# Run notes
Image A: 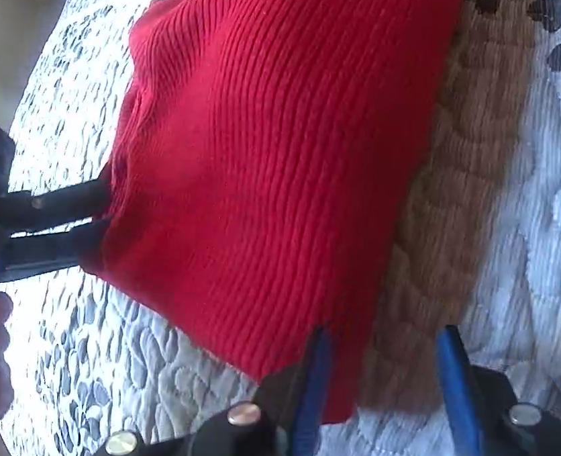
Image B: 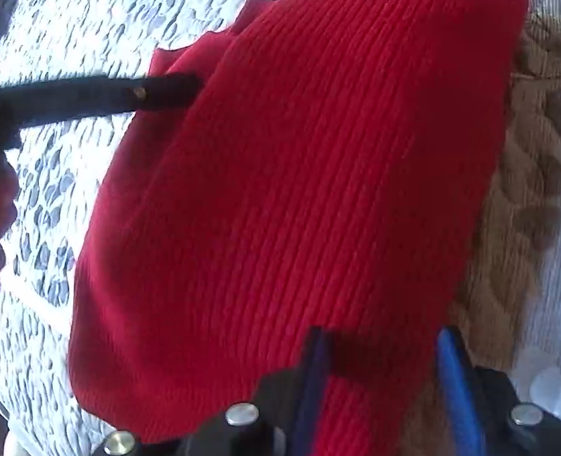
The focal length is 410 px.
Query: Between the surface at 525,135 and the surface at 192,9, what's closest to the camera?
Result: the surface at 525,135
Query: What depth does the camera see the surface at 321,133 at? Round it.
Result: 13 cm
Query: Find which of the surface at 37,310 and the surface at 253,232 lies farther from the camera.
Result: the surface at 37,310
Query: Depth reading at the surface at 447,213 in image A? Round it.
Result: 14 cm
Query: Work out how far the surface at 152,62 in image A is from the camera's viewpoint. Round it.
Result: 22 cm
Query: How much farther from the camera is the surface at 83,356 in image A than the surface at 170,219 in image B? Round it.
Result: 14 cm
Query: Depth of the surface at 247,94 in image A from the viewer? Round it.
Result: 15 cm
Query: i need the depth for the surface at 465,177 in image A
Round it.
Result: 14 cm
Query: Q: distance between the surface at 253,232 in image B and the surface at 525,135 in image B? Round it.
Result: 12 cm
